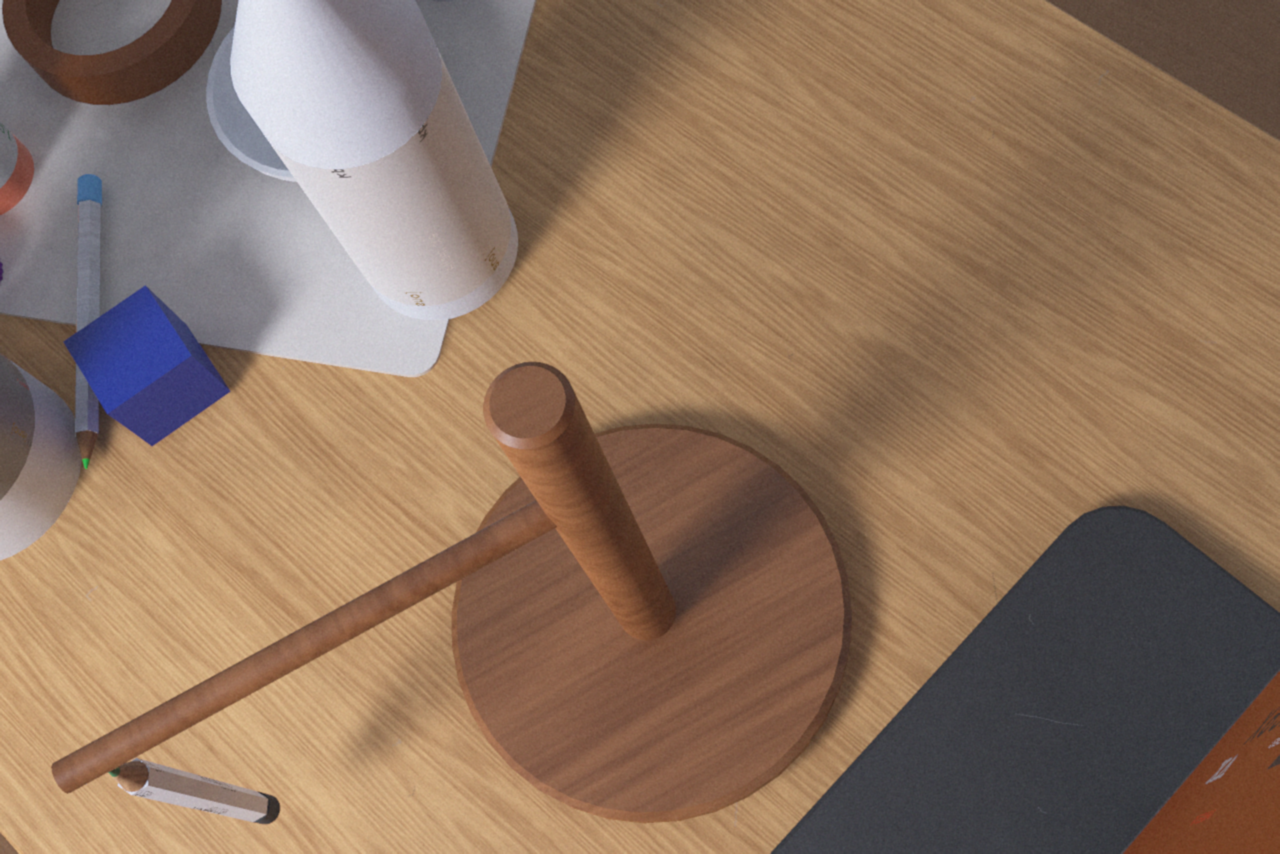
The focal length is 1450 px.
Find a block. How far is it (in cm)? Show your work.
Position in the image: (146, 366)
Edge pixels: (107, 311), (184, 423)
Span in the image = √((184 − 107)² + (423 − 311)²) = 136 px
Actual span ≈ 5.7 cm
Distance = focal length × actual span / span in the image = 1450 × 5.7 / 136 = 60.8 cm
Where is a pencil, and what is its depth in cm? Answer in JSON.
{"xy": [195, 791], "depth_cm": 46.9}
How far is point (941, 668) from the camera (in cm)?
54.9
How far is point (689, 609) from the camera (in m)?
0.56
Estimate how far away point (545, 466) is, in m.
0.36
